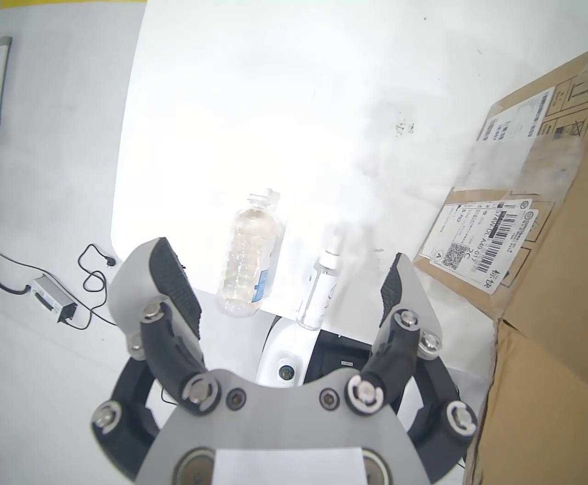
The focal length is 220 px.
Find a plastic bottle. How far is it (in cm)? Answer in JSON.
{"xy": [241, 288], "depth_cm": 30.8}
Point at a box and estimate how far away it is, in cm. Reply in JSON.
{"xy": [507, 238], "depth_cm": 15.8}
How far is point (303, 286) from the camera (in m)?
0.34
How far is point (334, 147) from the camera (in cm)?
29.8
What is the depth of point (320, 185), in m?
0.31
